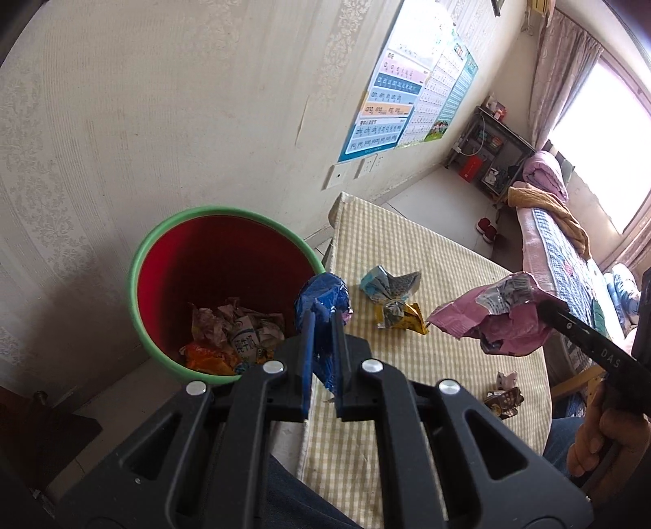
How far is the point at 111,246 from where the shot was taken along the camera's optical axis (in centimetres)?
29.4

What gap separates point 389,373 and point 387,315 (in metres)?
0.259

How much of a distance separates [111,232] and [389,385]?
0.415 m

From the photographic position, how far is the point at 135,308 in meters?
0.207

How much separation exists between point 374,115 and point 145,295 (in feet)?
2.314

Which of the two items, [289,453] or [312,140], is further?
[312,140]

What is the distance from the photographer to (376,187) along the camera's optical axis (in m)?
1.124

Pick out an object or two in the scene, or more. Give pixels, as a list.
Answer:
- blue wrapper (323, 299)

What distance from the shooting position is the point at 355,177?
0.861 m

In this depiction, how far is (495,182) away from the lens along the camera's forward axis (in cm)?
202.2

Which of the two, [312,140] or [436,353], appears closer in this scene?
[436,353]

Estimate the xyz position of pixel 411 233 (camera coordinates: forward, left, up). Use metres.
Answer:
(0.477, -0.176, 0.042)

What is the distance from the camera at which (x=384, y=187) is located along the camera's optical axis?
1.239 metres

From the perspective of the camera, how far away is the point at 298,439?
20.7cm

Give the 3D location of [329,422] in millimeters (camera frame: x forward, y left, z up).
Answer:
(227, -6, -182)

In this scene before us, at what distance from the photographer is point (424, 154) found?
1391 millimetres

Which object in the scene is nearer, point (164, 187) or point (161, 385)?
point (164, 187)

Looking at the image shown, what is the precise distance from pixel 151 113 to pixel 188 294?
0.304m
